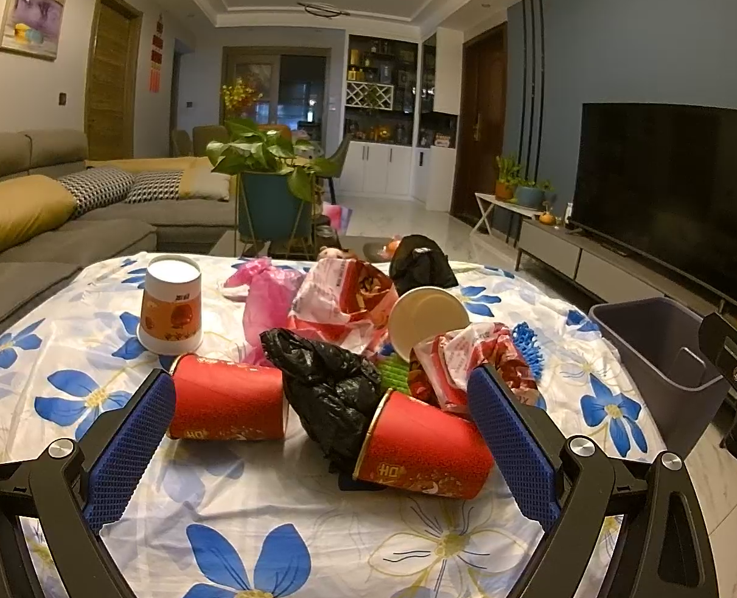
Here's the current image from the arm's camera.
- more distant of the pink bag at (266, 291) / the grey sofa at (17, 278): The grey sofa.
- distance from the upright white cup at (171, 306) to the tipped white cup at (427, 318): 23.6 cm.
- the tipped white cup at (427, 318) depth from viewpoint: 34.3 cm.
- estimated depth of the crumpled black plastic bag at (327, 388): 24.7 cm.
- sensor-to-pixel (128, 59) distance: 243.4 cm.
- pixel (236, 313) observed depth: 42.0 cm.
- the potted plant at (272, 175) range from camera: 72.3 cm.
